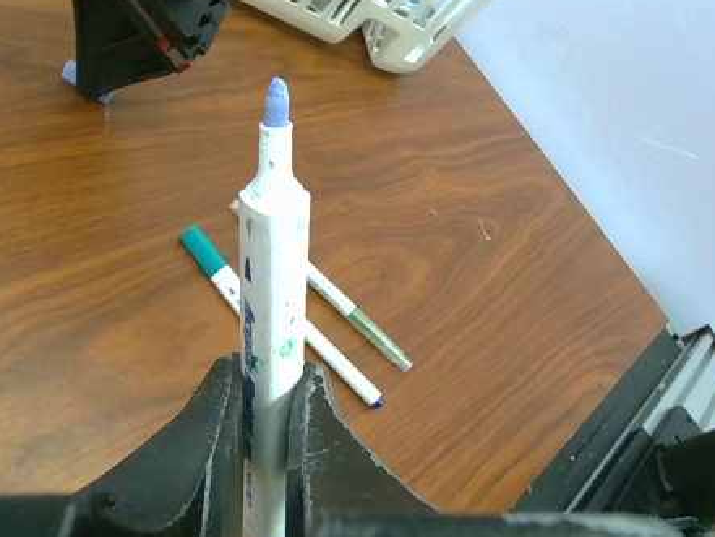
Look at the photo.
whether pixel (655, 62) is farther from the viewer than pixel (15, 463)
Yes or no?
Yes
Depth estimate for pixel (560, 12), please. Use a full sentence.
The scene depth at pixel (560, 12) is 766 millimetres.
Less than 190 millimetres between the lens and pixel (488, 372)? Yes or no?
No
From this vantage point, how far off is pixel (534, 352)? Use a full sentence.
The range from the camera to pixel (534, 352) is 520 millimetres.
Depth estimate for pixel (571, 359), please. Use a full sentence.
Pixel (571, 359) has a depth from the camera of 548 millimetres.
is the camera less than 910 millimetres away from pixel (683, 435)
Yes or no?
Yes
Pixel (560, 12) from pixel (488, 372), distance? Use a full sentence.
A straight line from pixel (560, 12) to pixel (488, 372) would be 503 millimetres long.
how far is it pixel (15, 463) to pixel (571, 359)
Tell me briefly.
Straight-line distance, pixel (15, 463) to pixel (571, 359): 440 millimetres.
